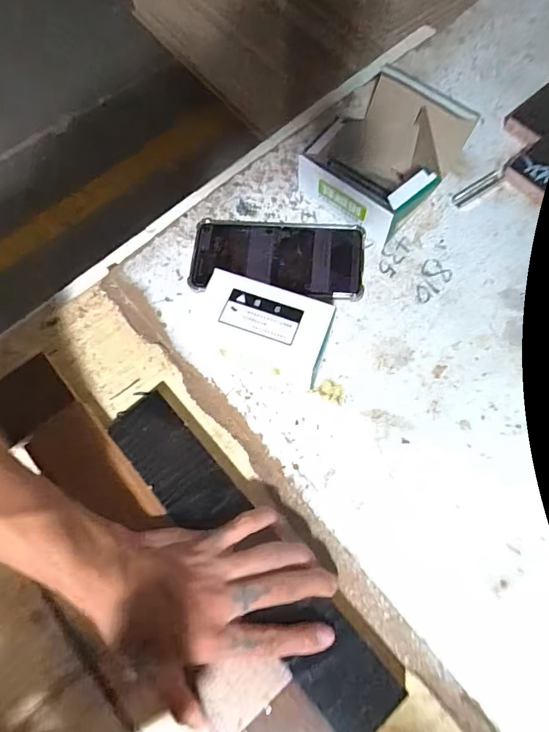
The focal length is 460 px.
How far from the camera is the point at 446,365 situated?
40.9 cm

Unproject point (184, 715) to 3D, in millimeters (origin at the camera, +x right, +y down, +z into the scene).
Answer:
(-62, 239, 313)

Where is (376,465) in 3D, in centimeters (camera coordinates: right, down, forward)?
(8.5, 8.3, 38.2)

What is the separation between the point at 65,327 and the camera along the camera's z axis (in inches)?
17.13

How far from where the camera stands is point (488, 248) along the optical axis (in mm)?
448

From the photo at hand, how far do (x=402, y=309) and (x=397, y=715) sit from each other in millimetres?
319

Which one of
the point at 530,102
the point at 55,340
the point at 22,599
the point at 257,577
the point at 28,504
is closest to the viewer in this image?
the point at 28,504

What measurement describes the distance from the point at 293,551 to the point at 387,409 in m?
0.143

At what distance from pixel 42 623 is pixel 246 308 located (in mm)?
291

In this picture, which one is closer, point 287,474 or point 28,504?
point 28,504

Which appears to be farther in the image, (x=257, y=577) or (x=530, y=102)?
(x=530, y=102)

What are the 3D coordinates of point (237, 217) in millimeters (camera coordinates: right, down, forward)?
(-38, -153, 472)

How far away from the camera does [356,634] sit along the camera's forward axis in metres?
0.331

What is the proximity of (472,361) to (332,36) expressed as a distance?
3.137 feet

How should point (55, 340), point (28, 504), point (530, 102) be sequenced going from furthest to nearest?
point (530, 102) > point (55, 340) > point (28, 504)

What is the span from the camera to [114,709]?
1.089 feet

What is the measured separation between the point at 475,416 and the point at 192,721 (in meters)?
0.313

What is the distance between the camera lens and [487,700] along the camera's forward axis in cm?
32.2

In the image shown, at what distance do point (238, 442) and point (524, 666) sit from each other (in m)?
0.266

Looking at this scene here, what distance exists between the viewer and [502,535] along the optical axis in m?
0.360

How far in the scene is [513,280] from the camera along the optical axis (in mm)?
435

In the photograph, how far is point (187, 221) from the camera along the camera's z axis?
0.470m

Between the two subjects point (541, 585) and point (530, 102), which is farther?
point (530, 102)
